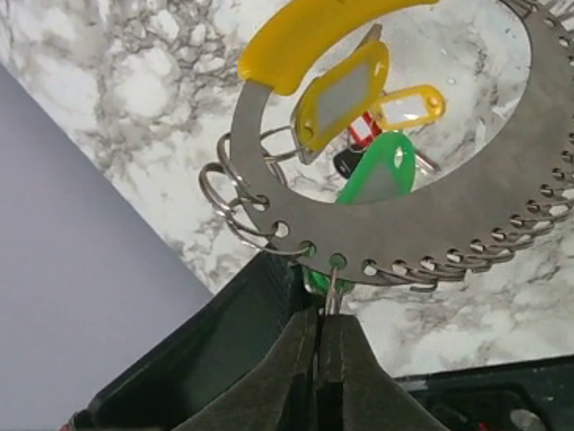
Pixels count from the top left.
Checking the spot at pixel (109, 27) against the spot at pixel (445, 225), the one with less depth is the spot at pixel (445, 225).
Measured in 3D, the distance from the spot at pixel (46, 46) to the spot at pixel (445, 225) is 56 centimetres.
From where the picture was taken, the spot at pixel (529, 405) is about 47 centimetres away.
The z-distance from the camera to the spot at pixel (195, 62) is 48 centimetres.
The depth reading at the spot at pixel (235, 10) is 42 centimetres.
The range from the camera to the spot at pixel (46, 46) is 62 centimetres.
